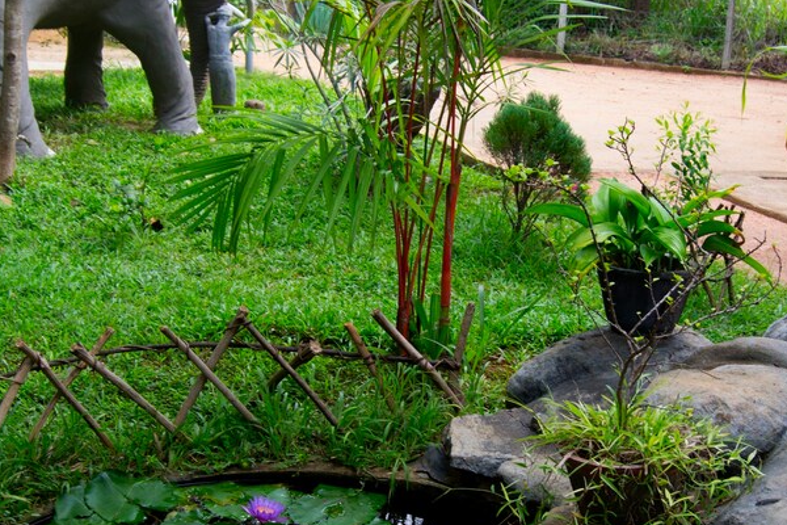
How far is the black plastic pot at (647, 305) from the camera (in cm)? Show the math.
Opposite edges: (602, 298), (685, 298)
True span ≈ 30.2 cm
Apparent span = 685 − 602 = 83 px
Focal length ≈ 1190 px
Depth = focal length × true span / apparent span = 1190 × 30.2 / 83 = 433.0 cm
